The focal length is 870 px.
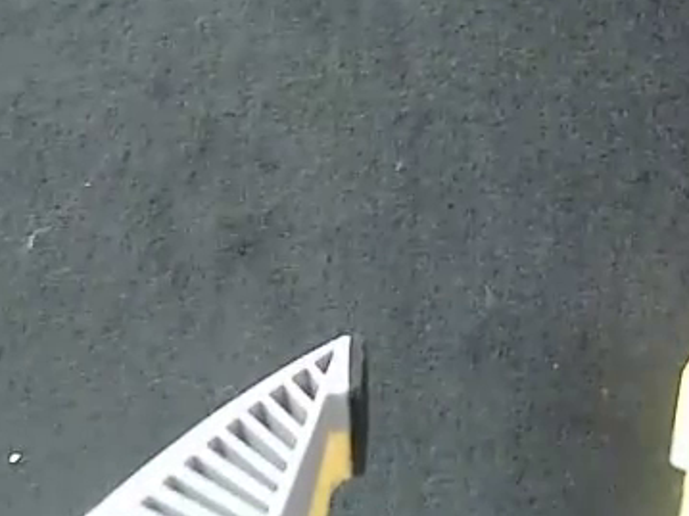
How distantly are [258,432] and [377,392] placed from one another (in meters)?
0.072

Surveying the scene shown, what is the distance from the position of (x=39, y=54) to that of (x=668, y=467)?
19.0 cm

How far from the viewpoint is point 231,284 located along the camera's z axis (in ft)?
0.649

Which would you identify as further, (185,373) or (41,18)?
(41,18)

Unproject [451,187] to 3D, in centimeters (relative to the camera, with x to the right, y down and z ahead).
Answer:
(2.3, -1.5, 18.8)

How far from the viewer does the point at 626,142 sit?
0.177 meters

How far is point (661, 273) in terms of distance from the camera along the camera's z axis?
6.55 inches

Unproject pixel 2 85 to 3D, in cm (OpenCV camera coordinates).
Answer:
(-9.2, -4.7, 24.3)

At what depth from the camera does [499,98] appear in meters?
0.191

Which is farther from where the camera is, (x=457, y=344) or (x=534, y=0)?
(x=534, y=0)

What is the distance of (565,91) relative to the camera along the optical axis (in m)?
0.186

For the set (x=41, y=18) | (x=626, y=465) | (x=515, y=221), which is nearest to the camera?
(x=626, y=465)

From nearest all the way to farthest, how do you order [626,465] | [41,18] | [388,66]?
[626,465] → [388,66] → [41,18]

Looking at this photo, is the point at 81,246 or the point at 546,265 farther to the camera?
the point at 81,246

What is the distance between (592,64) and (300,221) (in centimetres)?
7.3

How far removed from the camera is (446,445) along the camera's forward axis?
17.0cm

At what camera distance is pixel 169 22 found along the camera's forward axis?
0.758 feet

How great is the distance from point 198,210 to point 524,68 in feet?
0.270

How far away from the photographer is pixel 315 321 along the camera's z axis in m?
0.188

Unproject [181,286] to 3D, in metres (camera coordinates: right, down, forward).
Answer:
(-0.037, 0.006, 0.202)

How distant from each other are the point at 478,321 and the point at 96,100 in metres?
0.119

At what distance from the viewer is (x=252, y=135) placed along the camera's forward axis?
210mm

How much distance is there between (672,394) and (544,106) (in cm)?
6.7
